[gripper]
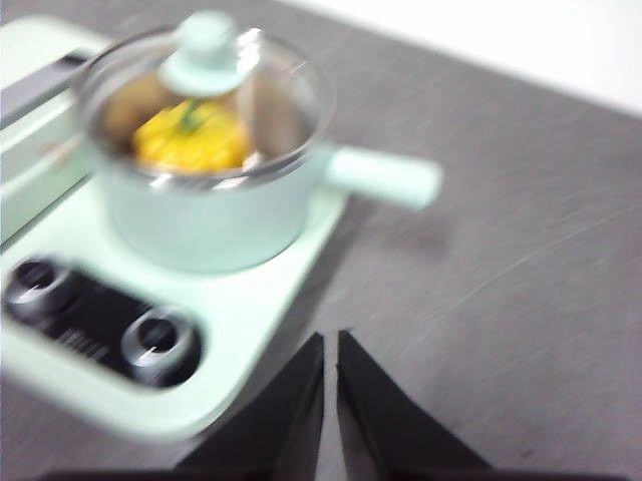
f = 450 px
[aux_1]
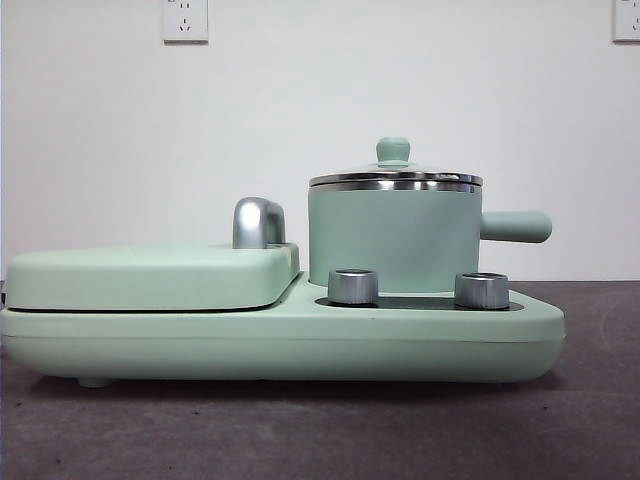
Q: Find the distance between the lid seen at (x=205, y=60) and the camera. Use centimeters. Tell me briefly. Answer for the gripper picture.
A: Its depth is about 26.7 centimeters.
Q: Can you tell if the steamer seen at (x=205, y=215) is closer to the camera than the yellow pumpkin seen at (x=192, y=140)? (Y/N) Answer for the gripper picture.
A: Y
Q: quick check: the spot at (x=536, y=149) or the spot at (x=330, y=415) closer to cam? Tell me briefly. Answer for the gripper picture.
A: That would be the spot at (x=330, y=415).
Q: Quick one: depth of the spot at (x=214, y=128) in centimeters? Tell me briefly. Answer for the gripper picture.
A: Around 33.1 centimeters.
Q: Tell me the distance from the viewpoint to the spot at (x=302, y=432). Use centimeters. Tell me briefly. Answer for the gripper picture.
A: Around 8.4 centimeters.
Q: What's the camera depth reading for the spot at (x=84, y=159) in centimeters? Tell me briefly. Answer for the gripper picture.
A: About 34.0 centimeters.
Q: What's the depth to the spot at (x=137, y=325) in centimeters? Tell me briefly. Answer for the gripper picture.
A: I'd say 25.8 centimeters.
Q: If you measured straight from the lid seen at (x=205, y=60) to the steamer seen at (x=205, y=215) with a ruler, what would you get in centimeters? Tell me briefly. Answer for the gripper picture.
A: About 9.1 centimeters apart.
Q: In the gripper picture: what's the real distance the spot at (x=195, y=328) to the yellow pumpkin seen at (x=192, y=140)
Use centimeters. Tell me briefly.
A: About 13.2 centimeters, straight-line.
